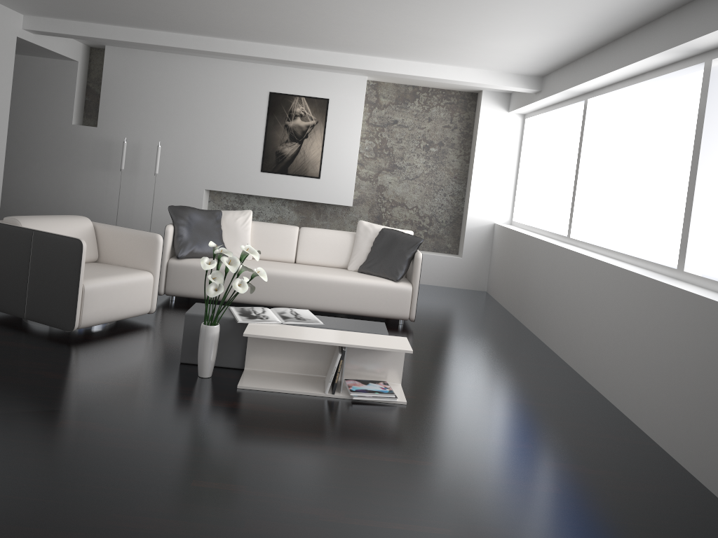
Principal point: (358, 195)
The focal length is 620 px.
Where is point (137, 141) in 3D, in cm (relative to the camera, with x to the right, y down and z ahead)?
(-275, -67, 767)

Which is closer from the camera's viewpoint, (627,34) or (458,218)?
(627,34)

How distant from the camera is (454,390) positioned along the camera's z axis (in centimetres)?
389

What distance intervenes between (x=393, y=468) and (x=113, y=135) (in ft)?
20.3

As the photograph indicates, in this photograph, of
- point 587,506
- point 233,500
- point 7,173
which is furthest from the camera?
point 7,173

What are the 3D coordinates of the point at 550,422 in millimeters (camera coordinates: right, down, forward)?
(1090, 1301, 3522)

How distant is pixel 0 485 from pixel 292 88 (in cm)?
593

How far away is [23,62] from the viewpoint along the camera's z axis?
7.63m

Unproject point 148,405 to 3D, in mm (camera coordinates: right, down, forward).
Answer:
(-1064, 1063, 3117)

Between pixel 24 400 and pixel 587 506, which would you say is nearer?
pixel 587 506

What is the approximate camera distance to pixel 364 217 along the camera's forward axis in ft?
26.3

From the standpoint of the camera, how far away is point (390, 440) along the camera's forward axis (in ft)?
9.94

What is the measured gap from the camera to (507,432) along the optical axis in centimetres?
331

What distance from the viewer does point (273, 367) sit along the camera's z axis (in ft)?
12.4

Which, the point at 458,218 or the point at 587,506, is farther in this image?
the point at 458,218

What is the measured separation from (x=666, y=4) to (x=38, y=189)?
7.14 m

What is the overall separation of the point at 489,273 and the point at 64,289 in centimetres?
513

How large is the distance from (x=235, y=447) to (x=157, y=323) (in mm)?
2082

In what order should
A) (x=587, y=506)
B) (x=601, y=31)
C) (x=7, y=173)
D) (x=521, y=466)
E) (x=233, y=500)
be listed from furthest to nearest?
(x=7, y=173), (x=601, y=31), (x=521, y=466), (x=587, y=506), (x=233, y=500)

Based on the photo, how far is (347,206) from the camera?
8.01 metres

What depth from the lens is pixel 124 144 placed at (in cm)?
745

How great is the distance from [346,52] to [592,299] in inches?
134

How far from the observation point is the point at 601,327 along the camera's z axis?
169 inches
